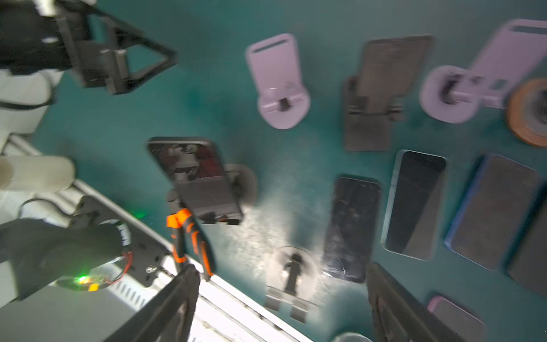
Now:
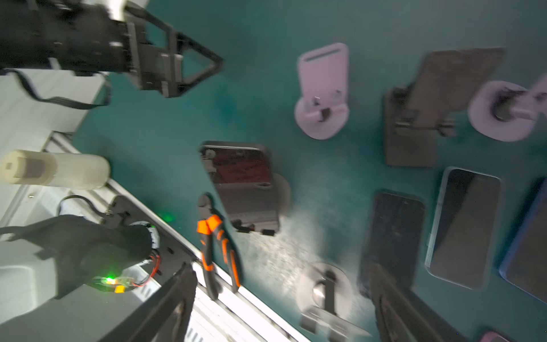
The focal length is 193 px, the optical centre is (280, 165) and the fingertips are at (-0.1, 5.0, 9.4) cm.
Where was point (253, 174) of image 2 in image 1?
[204, 167]
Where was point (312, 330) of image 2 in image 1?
[275, 308]
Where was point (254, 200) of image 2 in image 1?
[211, 192]
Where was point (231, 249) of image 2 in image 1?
[202, 240]
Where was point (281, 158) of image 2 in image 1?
[246, 149]
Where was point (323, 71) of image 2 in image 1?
[273, 61]
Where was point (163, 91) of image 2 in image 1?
[108, 88]
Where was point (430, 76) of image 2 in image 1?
[371, 64]
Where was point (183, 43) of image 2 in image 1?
[125, 38]
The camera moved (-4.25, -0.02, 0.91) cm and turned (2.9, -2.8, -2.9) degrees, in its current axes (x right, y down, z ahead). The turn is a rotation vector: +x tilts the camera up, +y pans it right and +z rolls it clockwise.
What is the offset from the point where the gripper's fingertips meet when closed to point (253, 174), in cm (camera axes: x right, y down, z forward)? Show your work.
Match in image 1: (204, 167)
Lens distortion: small
With the camera's turn undone = (204, 167) rotated by (-2.9, 2.8, 2.9) degrees = (214, 173)
Disparity in x = 214 - 253 = -39 px
Pixels from centre = 214 - 280 = -66 px
Depth = (focal length * move right - pixels from centre * move ahead) / disparity = (193 * (-4.25) - (-66) * 0.91) / (-39) = (-820.25 - (-60.06)) / (-39) = -760.19 / (-39) = 19.5 cm
Right of the camera = (x - centre x) * depth / focal length = (253 - 280) * 19.5 / 193 = -2.7 cm
Down from the camera = (y - centre y) * depth / focal length = (174 - 165) * 19.5 / 193 = 0.9 cm
From the fingertips = (right, down, depth) - fingertips = (-2.7, 0.9, 19.5) - (-0.1, 5.0, 9.4) = (-2.6, -4.1, 10.1) cm
Is that point where the fingertips would close? no
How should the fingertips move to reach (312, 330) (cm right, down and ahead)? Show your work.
Match in image 1: (275, 308)
Lens distortion: small
With the camera's turn undone = (275, 308) rotated by (-2.9, 2.8, 2.9) degrees = (277, 323)
Disparity in x = 277 - 312 = -35 px
Pixels from centre = 277 - 280 = -3 px
Depth = (focal length * move right - pixels from centre * move ahead) / disparity = (193 * (-4.25) - (-3) * 0.91) / (-35) = (-820.25 - (-2.73)) / (-35) = -817.52 / (-35) = 23.4 cm
Right of the camera ~ 3.8 cm
Down from the camera ~ 18.8 cm
From the fingertips = (right, down, depth) - fingertips = (3.8, 18.8, 23.4) - (-0.1, 5.0, 9.4) = (3.9, 13.8, 14.0) cm
Is that point where the fingertips would close? no
